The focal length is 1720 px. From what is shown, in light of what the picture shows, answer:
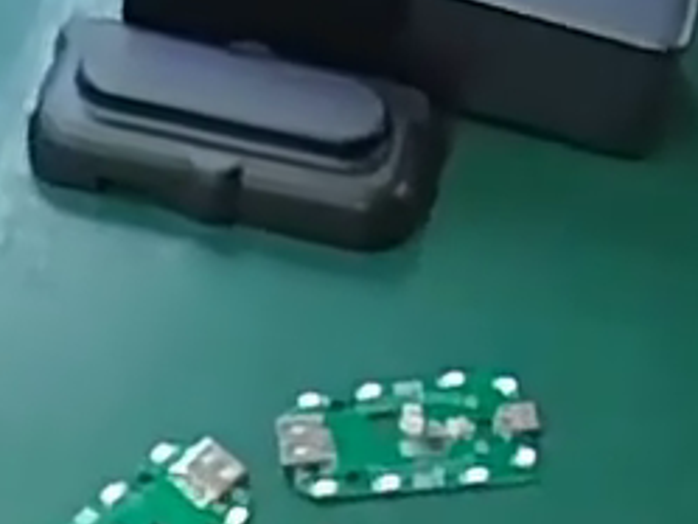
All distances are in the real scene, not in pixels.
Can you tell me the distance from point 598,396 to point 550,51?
0.319 ft

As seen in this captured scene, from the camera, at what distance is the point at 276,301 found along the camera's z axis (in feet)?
1.515

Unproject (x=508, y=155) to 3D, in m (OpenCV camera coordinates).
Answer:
(0.046, -0.030, 0.489)

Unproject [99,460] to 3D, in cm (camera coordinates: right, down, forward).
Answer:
(-6.0, 4.8, 42.4)

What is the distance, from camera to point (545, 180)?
486 millimetres

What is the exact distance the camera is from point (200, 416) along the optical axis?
0.435 metres

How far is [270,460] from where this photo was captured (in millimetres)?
428

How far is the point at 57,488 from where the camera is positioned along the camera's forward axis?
41.8 centimetres

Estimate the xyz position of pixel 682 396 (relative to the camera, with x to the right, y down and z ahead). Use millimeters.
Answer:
(87, 35, 444)

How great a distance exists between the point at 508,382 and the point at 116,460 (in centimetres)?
10.1

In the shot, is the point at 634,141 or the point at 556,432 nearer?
the point at 556,432

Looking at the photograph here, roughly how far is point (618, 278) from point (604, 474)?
5.8 cm

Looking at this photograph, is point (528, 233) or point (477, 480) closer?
point (477, 480)

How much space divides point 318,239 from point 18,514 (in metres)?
0.109

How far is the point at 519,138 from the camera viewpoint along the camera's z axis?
1.610ft

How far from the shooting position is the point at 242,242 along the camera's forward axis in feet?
1.530

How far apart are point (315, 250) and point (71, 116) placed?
0.074 meters

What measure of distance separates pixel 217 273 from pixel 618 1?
13.2cm

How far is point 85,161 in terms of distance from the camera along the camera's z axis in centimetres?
46.6

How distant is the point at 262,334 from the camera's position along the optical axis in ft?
1.492
